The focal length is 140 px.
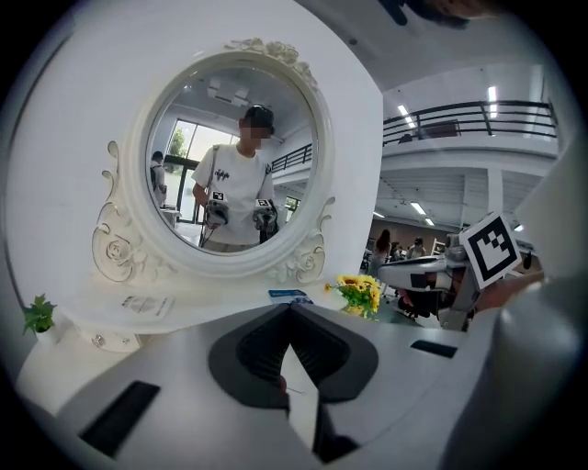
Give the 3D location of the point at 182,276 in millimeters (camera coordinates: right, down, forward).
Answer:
(-255, 99, 265)

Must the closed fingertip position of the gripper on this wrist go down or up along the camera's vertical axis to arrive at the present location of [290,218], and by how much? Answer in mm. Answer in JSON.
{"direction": "up", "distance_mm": 102}

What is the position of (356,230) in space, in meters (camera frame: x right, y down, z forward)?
(0.301, -0.016, 0.601)

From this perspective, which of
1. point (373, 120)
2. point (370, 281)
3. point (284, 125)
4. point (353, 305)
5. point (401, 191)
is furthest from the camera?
point (401, 191)

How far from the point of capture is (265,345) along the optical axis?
0.072 meters

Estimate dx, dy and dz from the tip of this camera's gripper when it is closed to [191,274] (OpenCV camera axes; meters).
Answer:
(-0.241, 0.042, 0.164)

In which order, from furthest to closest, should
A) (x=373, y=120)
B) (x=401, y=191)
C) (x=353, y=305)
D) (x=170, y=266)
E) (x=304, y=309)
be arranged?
1. (x=401, y=191)
2. (x=373, y=120)
3. (x=353, y=305)
4. (x=170, y=266)
5. (x=304, y=309)

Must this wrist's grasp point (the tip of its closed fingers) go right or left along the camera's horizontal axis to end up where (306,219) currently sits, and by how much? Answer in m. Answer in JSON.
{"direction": "right", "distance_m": 0.035}

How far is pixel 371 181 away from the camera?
609mm

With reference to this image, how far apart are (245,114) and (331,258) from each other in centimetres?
54.7

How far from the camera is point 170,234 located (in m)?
0.248

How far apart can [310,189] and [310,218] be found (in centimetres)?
9.6

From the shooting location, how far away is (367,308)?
15.07 inches

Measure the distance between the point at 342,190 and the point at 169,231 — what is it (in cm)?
53.9

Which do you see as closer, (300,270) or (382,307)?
(300,270)

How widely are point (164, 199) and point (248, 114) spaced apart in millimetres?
294

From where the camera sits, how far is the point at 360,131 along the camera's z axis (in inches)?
19.34

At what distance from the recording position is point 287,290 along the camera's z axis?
40.5cm

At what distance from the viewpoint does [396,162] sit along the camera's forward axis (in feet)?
6.663

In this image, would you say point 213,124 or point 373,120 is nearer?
point 213,124

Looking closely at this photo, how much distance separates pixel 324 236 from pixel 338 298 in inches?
8.55

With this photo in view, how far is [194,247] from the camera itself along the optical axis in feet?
0.941

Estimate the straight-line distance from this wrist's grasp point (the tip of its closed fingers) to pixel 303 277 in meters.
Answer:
0.359

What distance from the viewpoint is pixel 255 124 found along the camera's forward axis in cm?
30.2

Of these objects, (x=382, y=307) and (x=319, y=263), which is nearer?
(x=319, y=263)

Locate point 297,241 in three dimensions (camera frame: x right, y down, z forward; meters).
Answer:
(0.016, 0.022, 0.395)

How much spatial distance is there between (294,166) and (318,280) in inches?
15.70
